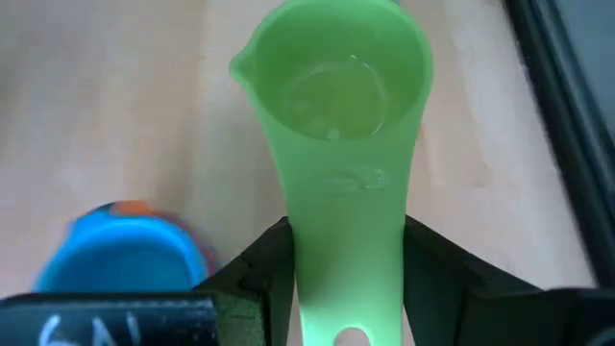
1. Quick one: depth of pixel column 569, row 196?
About 0.249 m from the camera.
2. Quick one: depth of pixel column 184, row 189?
About 0.225 m from the camera.
3. Quick one: depth of pixel column 440, row 104?
About 0.271 m from the camera.
4. Quick one: depth of pixel column 492, row 118?
About 0.271 m from the camera.
5. Quick one: depth of pixel column 19, row 90?
About 0.239 m from the camera.
6. Quick one: depth of pixel column 16, row 226?
About 0.206 m from the camera.
7. What's the camera depth reading for pixel column 503, row 69?
The camera is 0.291 m from pixel column 503, row 69.
